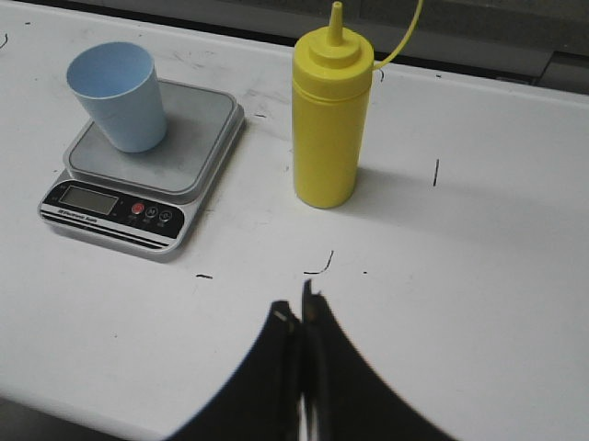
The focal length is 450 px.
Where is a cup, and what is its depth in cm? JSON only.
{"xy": [111, 77], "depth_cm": 42.8}
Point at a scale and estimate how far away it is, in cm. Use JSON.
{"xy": [132, 202], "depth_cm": 43.7}
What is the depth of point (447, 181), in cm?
47.6
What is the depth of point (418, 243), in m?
0.43
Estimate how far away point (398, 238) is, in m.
0.44
